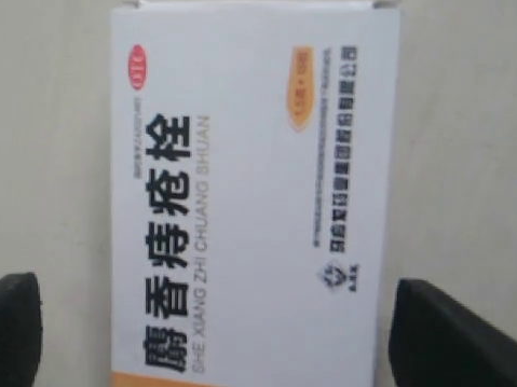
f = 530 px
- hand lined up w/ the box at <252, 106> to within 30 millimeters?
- No.
